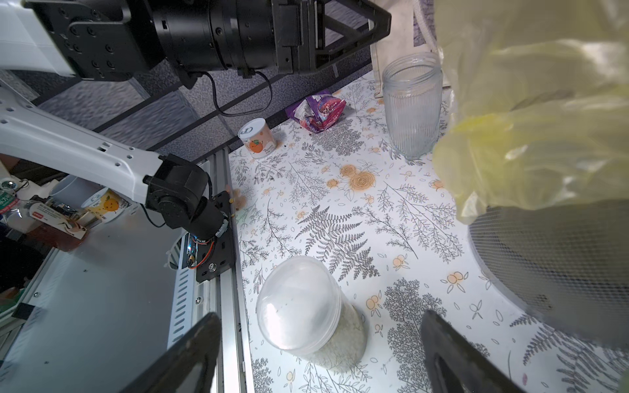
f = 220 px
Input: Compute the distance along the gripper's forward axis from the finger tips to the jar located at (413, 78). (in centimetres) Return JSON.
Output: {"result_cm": 29.2}
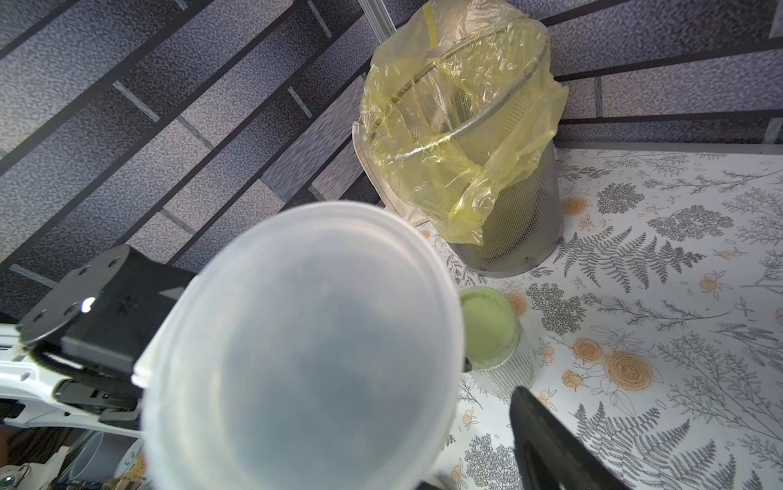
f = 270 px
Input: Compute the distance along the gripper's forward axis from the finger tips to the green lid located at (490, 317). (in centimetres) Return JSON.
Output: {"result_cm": 16.2}
